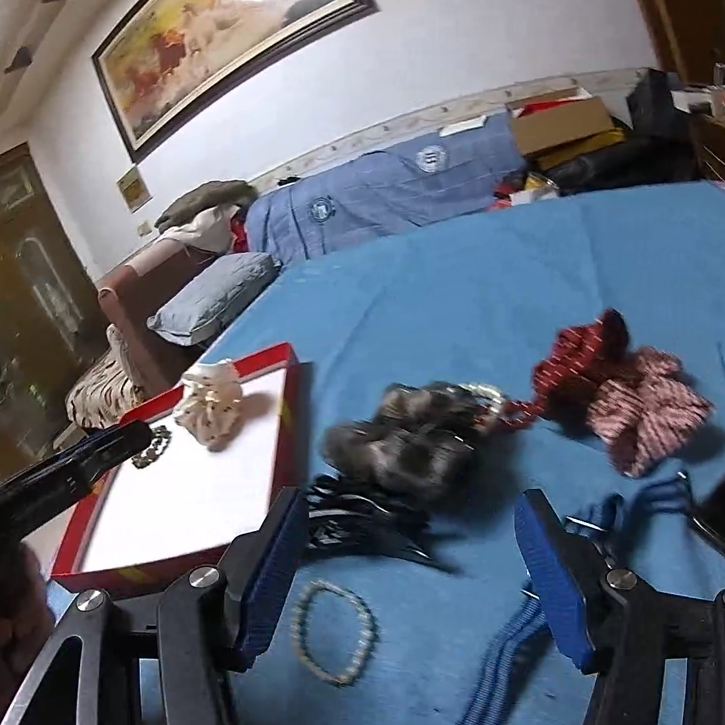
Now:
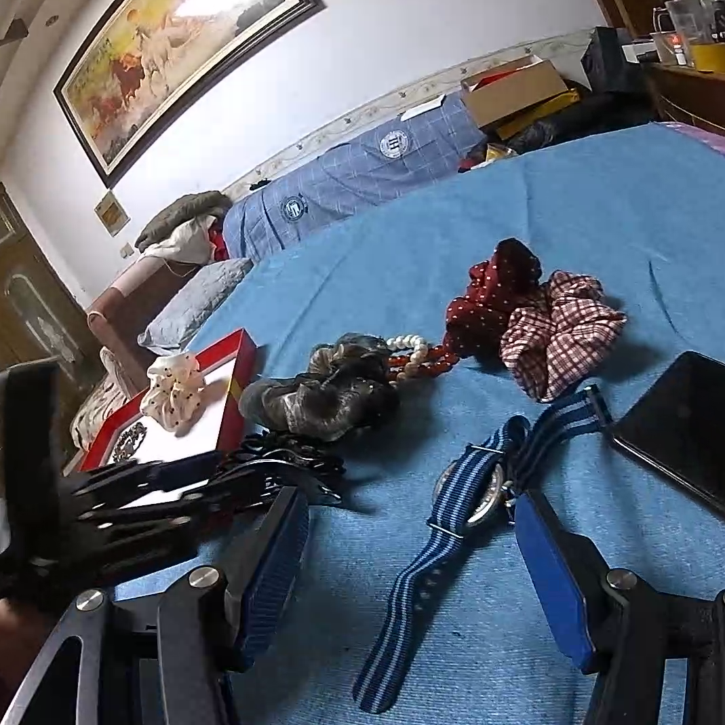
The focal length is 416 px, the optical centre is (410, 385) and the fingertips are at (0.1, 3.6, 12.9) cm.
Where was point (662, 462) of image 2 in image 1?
out of view
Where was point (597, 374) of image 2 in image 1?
[679, 456]
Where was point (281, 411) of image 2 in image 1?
[367, 459]
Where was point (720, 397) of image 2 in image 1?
out of view
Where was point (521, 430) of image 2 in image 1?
[614, 506]
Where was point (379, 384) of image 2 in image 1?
[471, 442]
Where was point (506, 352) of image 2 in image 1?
[599, 425]
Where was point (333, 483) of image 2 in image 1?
[416, 537]
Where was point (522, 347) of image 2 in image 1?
[620, 425]
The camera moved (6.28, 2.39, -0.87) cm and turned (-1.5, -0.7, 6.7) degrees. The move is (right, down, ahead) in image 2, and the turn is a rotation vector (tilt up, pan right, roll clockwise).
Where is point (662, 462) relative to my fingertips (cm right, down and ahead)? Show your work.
Same point in image 1: out of view, so can't triangulate
Depth: about 16.1 cm
Right of the camera: about 11.4 cm
Down from the camera: about 3.5 cm
Offset = (right, down, depth) - fingertips = (11.4, 3.5, 16.1) - (0.1, 3.6, 12.9) = (11.3, -0.1, 3.2) cm
Would the fingertips close on that exact spot? no
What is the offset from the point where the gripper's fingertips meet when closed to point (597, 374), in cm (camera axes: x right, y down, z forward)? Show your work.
Same point in image 1: (679, 456)
Lens distortion: too large to triangulate
Depth: about 22.6 cm
Right of the camera: about 10.9 cm
Down from the camera: about -0.6 cm
Offset = (right, down, depth) - fingertips = (10.9, -0.6, 22.6) - (0.1, 3.6, 12.9) = (10.8, -4.2, 9.7) cm
Would the fingertips close on that exact spot? no
